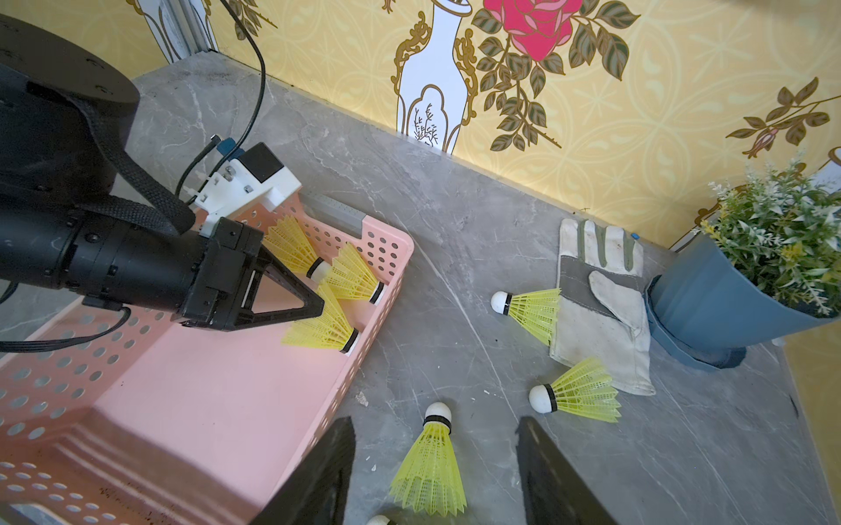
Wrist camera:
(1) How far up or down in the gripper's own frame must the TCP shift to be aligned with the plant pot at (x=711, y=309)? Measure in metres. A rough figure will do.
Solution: You'd move 0.11 m down.
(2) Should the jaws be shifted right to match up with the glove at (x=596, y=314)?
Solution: Yes
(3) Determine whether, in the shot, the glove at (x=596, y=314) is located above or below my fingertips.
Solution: The glove at (x=596, y=314) appears above the fingertips in the shot.
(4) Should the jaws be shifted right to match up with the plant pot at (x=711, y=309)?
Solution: Yes
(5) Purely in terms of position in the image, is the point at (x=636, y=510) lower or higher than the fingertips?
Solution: In the image, the point at (x=636, y=510) appears lower than the fingertips.
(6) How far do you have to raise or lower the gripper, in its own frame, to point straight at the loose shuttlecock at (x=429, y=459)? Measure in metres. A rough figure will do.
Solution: Move the gripper 0.17 m down.
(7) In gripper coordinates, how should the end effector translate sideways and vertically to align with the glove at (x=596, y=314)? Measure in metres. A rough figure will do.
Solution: Move the gripper 0.23 m right and 0.15 m down.
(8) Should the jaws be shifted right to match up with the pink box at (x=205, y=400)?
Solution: No
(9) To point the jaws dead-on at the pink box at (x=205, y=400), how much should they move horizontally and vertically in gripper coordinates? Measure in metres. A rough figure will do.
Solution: It's 0.21 m left and 0.14 m down.
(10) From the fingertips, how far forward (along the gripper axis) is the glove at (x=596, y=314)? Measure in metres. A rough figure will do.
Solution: Approx. 0.28 m.
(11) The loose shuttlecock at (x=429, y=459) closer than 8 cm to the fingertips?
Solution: No
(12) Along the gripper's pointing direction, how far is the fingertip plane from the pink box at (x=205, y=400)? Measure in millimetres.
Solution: 132 mm along the approach axis.
